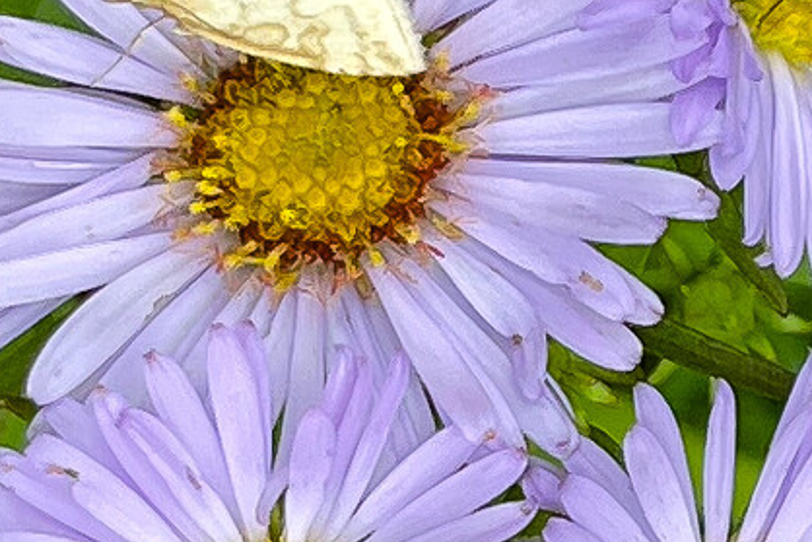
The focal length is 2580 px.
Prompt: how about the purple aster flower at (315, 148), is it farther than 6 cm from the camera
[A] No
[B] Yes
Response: B

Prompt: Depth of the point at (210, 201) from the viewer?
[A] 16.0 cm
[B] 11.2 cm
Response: B

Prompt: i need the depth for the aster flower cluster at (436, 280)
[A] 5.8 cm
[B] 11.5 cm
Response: B

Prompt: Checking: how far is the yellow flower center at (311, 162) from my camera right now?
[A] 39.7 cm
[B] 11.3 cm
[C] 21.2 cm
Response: B

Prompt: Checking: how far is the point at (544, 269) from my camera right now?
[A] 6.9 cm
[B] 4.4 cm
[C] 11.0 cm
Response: C

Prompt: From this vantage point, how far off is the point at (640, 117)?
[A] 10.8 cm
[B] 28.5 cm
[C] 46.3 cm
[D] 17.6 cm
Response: A

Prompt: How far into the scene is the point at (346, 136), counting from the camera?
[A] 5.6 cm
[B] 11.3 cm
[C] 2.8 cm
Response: B

